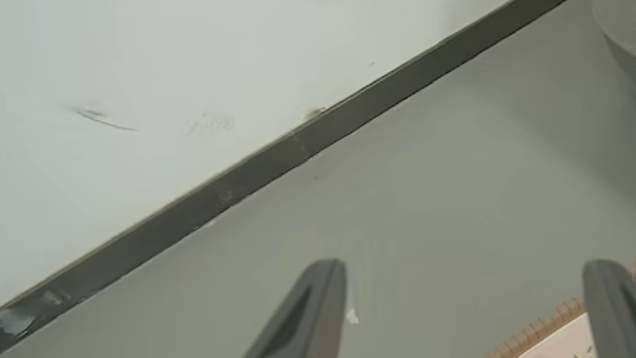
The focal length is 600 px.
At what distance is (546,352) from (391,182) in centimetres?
36.2

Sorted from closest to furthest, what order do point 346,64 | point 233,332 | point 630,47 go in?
point 630,47 < point 233,332 < point 346,64

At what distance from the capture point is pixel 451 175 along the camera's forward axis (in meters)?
0.654

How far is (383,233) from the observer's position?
637mm

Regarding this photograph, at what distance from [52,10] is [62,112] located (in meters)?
0.096

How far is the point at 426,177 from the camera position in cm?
66.9

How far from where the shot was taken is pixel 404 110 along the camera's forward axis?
76.0 centimetres

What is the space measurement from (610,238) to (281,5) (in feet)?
1.332

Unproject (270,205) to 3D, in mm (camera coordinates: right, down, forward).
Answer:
(-52, 32, 731)

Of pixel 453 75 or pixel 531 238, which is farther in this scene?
pixel 453 75

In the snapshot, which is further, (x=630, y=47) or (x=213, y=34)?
(x=213, y=34)

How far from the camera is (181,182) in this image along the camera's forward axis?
0.716 metres

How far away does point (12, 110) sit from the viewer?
0.608m

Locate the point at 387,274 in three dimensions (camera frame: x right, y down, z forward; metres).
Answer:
(0.067, 0.096, 0.598)

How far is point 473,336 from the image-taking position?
1.687 ft

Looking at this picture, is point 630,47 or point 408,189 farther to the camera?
point 408,189

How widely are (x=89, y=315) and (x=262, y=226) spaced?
20.2 cm

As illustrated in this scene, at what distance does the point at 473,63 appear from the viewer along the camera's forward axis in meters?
0.780

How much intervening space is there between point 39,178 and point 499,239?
1.457 ft

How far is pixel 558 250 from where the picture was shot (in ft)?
1.765

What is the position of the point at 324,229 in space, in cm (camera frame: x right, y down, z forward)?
(0.8, 5.7, 67.2)

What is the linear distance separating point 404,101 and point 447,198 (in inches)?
7.27

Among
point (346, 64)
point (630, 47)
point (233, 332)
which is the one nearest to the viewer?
point (630, 47)
